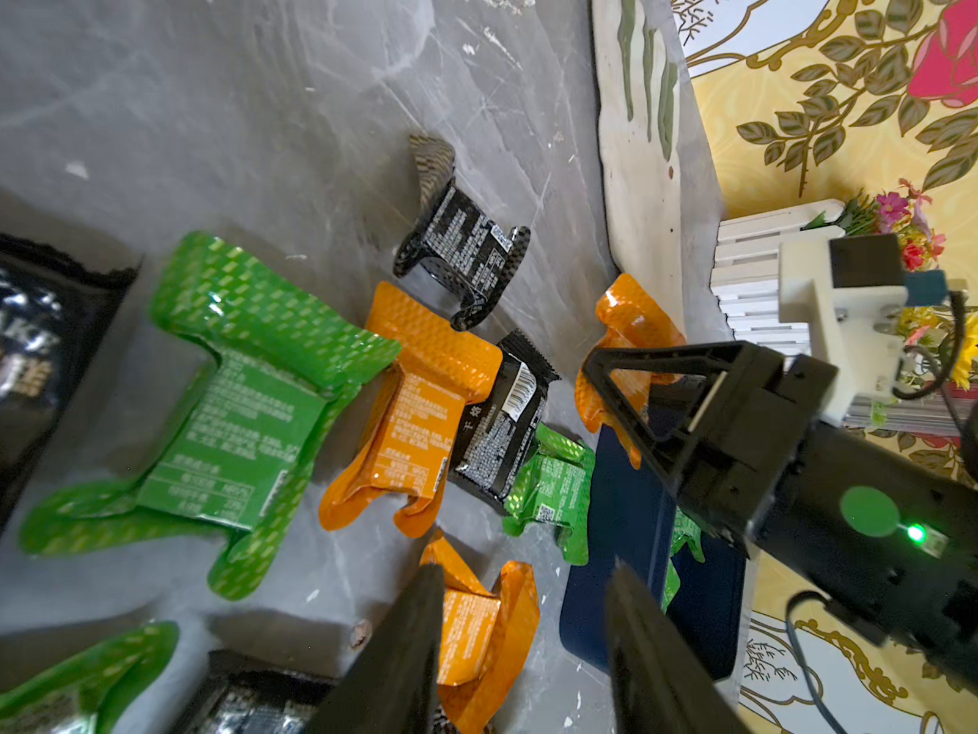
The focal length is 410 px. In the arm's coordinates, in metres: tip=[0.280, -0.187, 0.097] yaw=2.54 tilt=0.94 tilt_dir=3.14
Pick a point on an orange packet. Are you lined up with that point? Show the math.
Orange packet: at (480, 622)
Going straight down, the gripper lands at: (358, 510)
Gap right in the image ≈ 0.057 m
Gap up in the image ≈ -0.062 m
Image right, in the arm's axes = (cos(yaw), sin(yaw)) = (cos(2.54), sin(2.54)) = (-0.824, 0.566)
Image up, in the arm's axes = (-sin(yaw), cos(yaw)) = (-0.566, -0.824)
Move = gap right · image right + gap up · image up = 0.057 · (-0.824, 0.566) + (-0.062) · (-0.566, -0.824) = (-0.012, 0.083) m
New position = tip + move = (0.280, -0.187) + (-0.012, 0.083) = (0.268, -0.104) m
Distance to move = √((-0.012)² + 0.083²) = 0.084 m
Lined up (within 0.02 m)? 0.084 ≥ 0.02, so no
